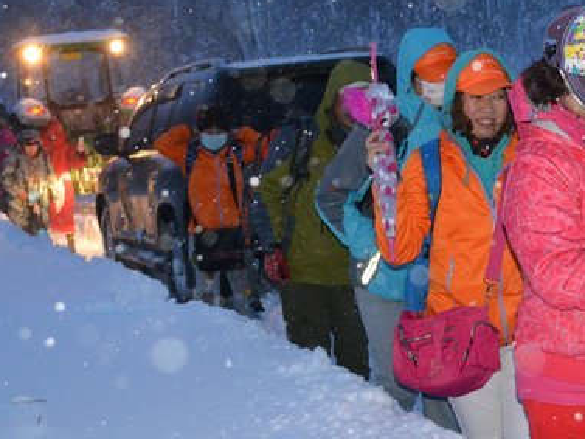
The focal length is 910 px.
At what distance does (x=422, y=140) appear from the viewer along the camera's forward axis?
3889 millimetres

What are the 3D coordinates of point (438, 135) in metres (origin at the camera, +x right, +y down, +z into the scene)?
(0.62, -0.36, 3.81)

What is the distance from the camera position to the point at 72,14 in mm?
61541

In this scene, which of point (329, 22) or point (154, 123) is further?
point (329, 22)

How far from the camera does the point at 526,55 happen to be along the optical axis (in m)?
31.9

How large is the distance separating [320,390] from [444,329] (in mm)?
1091

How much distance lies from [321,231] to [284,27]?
47348 mm

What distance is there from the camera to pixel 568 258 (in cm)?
278

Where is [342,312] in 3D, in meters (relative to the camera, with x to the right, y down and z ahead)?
(0.31, 0.56, 5.57)

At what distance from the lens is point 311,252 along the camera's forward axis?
5.46 metres

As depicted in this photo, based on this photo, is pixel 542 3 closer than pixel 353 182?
No

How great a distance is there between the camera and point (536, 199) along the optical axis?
283cm

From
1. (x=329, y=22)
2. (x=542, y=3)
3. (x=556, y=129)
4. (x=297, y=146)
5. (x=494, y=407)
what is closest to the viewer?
(x=556, y=129)

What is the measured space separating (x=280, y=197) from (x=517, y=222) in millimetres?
2855

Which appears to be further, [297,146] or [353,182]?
[297,146]

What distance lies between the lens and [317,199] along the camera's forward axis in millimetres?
4535

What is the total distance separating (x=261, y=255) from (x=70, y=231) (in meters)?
9.57

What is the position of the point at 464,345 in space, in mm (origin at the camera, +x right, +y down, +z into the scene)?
(654, 477, 3420)

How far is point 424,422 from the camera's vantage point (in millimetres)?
3903

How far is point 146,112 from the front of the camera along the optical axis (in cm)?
1041

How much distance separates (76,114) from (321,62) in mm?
14502

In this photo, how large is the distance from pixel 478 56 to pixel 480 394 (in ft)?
4.63

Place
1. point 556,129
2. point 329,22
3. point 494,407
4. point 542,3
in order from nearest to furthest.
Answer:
point 556,129
point 494,407
point 542,3
point 329,22
